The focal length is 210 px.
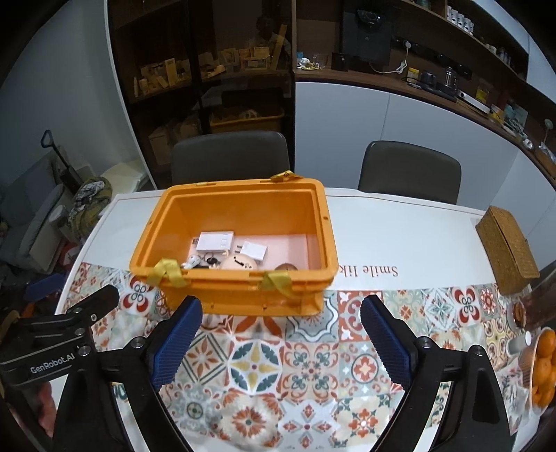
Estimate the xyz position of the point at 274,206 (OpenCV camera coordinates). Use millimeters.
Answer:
(-12, -61, 393)

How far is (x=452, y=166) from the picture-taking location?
0.49 metres

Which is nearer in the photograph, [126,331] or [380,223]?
[126,331]

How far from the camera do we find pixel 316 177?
3.316 ft

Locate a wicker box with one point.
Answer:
(507, 247)

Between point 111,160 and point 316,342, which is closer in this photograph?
point 316,342

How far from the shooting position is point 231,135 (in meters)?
0.58

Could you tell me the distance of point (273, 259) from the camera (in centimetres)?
42.3

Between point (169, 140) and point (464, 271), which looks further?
point (169, 140)

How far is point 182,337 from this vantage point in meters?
0.09

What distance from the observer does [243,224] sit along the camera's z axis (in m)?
0.43

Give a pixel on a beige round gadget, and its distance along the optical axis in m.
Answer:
(240, 263), 0.371 m

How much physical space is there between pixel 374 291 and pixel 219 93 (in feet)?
4.55

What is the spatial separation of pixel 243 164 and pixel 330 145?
462 millimetres

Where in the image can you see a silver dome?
[286,267]

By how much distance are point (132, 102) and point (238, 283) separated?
3.708ft

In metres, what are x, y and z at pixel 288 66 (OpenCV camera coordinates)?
(0.030, -0.732, 0.691)

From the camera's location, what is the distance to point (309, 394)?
27.4cm

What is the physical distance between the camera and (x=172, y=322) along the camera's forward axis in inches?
3.46

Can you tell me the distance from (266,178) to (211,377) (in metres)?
0.54
